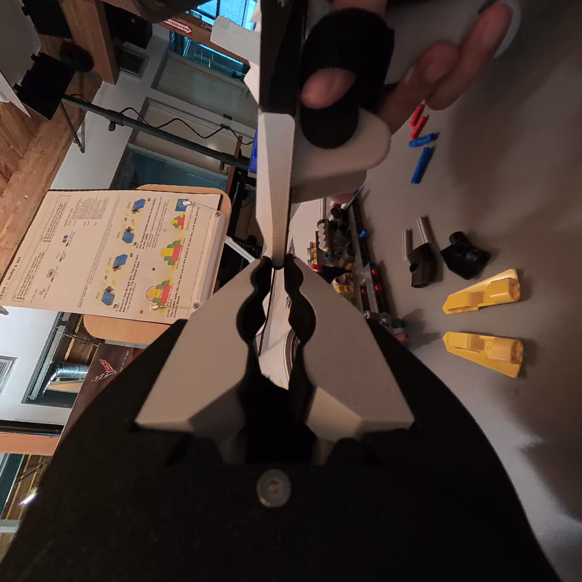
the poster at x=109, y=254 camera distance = 552 millimeters.
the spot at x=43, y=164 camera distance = 3578 millimeters.
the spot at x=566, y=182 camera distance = 118 millimeters.
